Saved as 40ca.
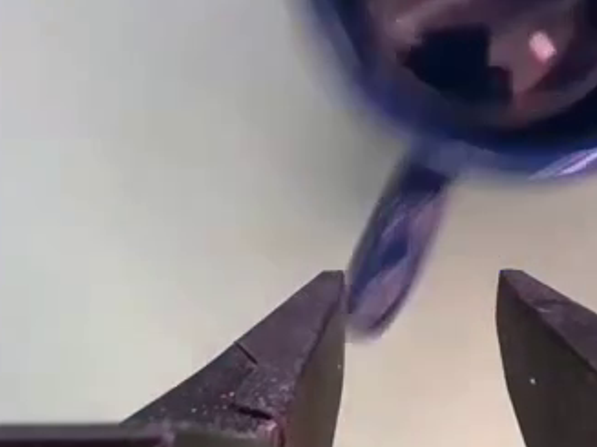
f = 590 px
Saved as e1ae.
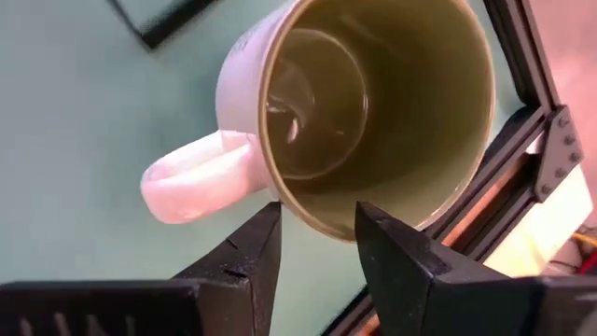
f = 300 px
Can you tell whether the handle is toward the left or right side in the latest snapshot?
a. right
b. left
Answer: b
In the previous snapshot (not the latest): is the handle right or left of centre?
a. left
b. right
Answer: b
